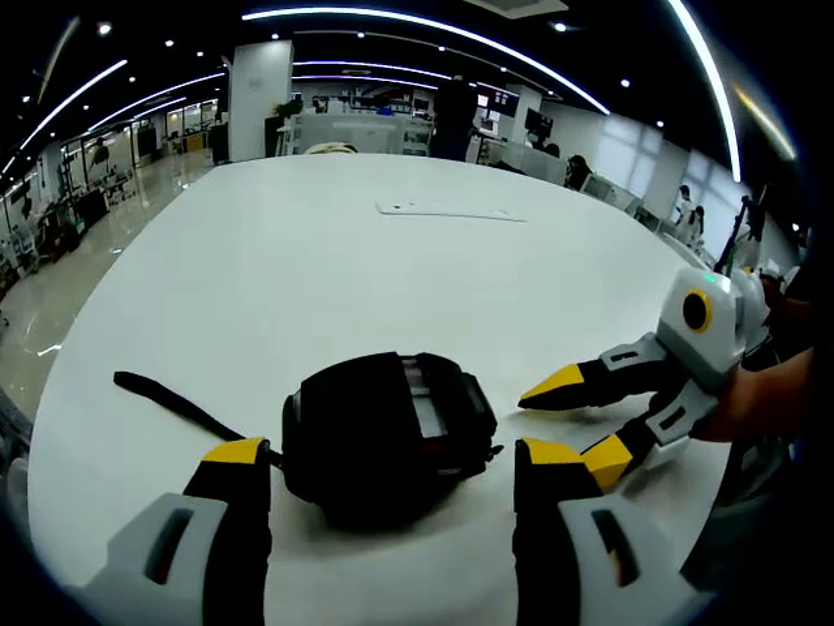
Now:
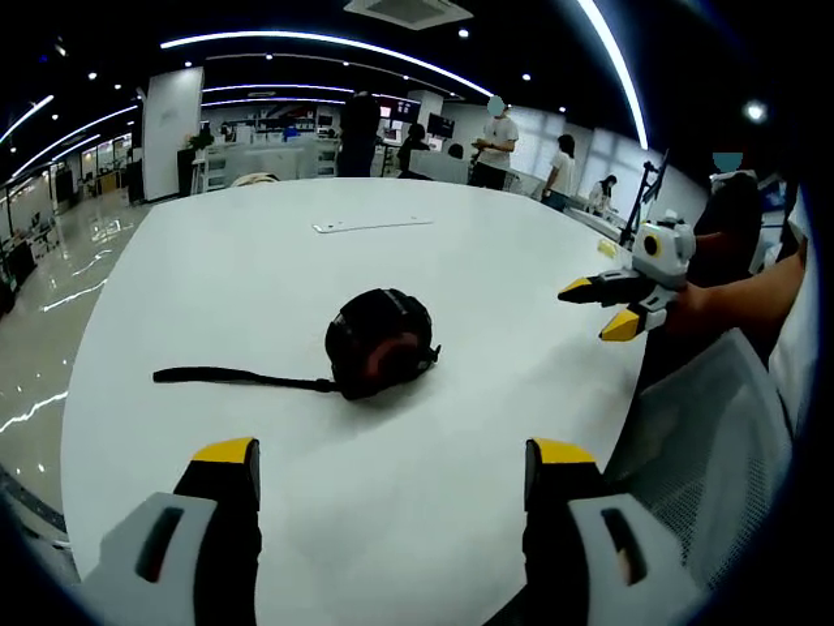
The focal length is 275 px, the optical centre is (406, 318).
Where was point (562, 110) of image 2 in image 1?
[660, 124]
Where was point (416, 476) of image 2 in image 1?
out of view
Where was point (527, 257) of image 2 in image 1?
[630, 287]
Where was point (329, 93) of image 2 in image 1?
[425, 77]
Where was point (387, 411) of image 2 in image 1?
[377, 530]
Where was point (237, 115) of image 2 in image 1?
[331, 90]
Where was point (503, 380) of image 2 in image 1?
hidden
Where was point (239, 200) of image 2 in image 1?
[304, 168]
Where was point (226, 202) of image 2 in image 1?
[289, 169]
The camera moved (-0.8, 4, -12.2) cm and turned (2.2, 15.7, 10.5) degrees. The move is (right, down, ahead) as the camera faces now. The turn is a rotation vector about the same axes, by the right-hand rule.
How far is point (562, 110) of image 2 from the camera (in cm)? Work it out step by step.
Match in image 1: (660, 124)
Lens distortion: too large to triangulate
Estimated depth ≈ 401.6 cm
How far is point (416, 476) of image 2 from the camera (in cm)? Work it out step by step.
Match in image 1: out of view, so can't triangulate
Estimated depth ≈ 18.0 cm
